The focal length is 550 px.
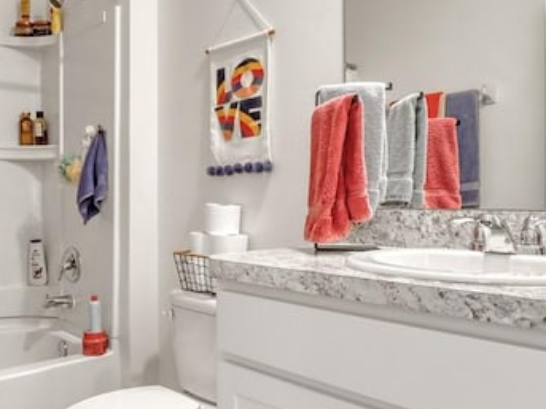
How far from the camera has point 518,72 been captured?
4.49 ft

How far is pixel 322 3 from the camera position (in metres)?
1.72

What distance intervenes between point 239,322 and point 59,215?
73.5 inches

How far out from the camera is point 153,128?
2368 mm

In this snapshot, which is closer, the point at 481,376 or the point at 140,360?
the point at 481,376

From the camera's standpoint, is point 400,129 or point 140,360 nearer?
point 400,129

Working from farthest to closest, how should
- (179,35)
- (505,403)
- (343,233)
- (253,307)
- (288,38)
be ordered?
1. (179,35)
2. (288,38)
3. (343,233)
4. (253,307)
5. (505,403)

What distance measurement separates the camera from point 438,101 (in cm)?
150

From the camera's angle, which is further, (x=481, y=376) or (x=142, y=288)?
(x=142, y=288)

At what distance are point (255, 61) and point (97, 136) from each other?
2.84 ft

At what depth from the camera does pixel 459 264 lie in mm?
1276

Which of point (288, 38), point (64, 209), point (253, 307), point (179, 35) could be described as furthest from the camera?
point (64, 209)

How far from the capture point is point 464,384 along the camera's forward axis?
883 mm

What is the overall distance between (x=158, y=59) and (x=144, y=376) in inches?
54.7

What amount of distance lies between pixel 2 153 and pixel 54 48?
24.4 inches

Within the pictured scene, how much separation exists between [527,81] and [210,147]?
3.67 ft

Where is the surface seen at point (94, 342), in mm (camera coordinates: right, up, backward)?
(-743, -574, -2223)

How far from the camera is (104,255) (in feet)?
7.84

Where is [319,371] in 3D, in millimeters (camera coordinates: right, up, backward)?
(83, -315, -1065)

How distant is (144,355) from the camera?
7.70ft

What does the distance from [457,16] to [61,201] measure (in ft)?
6.84

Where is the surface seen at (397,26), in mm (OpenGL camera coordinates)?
(341, 500, -1564)

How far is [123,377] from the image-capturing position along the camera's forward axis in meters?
2.29
